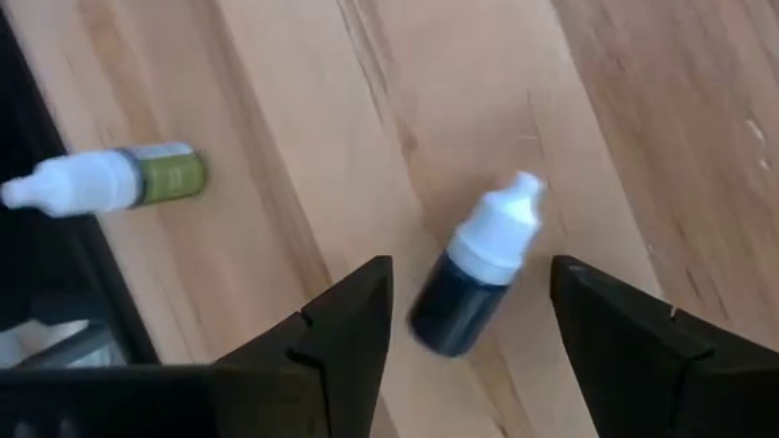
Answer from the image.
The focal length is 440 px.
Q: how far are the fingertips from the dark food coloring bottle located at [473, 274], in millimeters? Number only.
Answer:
7
